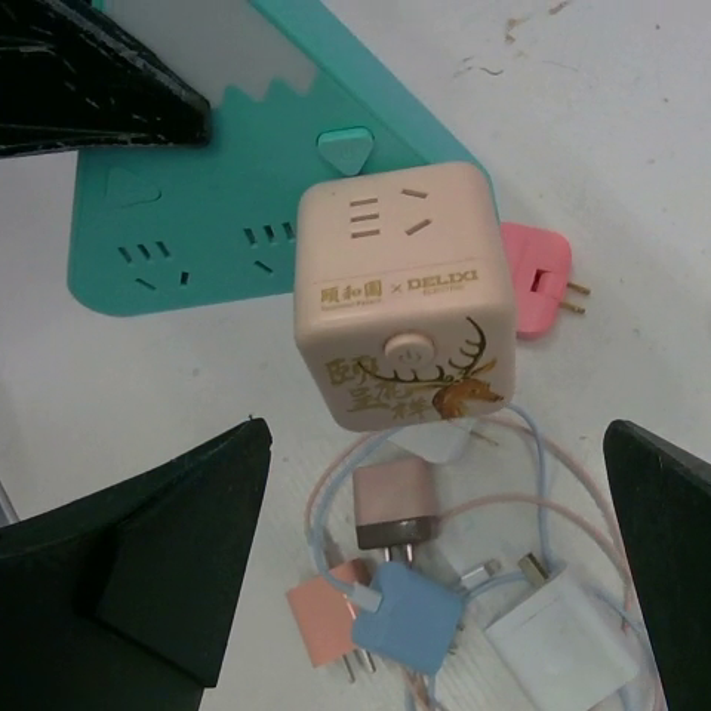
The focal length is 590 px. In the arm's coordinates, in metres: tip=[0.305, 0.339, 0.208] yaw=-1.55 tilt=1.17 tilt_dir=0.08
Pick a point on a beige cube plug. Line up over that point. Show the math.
Beige cube plug: at (405, 299)
Spot straight below the gripper: (486, 492)
Error right in the image ≈ -0.004 m
Error up in the image ≈ 0.028 m
Image right, in the arm's axes = (cos(yaw), sin(yaw)) = (cos(-1.55), sin(-1.55)) = (0.021, -1.000)
Image up, in the arm's axes = (-sin(yaw), cos(yaw)) = (1.000, 0.021)
Move = error right × image right + error up × image up = -0.004 × (0.021, -1.000) + 0.028 × (1.000, 0.021) = (0.028, 0.005) m
Target = tip + move = (0.305, 0.339) + (0.028, 0.005) = (0.333, 0.344) m
Distance to move = √(0.028² + 0.005²) = 0.028 m
Lined up to begin with (within 0.02 m)? 0.028 ≥ 0.02, so no
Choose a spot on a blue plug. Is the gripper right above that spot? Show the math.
Blue plug: at (415, 622)
Spot straight below the gripper: (486, 492)
Error right in the image ≈ -0.034 m
Error up in the image ≈ -0.065 m
Image right, in the arm's axes = (cos(yaw), sin(yaw)) = (cos(-1.55), sin(-1.55)) = (0.021, -1.000)
Image up, in the arm's axes = (-sin(yaw), cos(yaw)) = (1.000, 0.021)
Move = error right × image right + error up × image up = -0.034 × (0.021, -1.000) + (-0.065) × (1.000, 0.021) = (-0.066, 0.033) m
Target = tip + move = (0.305, 0.339) + (-0.066, 0.033) = (0.239, 0.372) m
Distance to move = √((-0.066)² + 0.033²) = 0.074 m
Lined up (within 0.02 m)? 0.074 ≥ 0.02, so no
